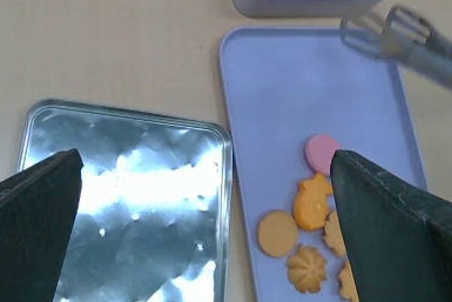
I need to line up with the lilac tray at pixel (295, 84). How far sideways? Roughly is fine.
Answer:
0.08 meters to the right
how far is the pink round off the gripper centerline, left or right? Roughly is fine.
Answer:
0.11 meters to the right
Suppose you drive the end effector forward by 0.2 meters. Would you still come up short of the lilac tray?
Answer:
yes
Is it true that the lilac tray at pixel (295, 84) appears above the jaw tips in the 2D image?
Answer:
yes
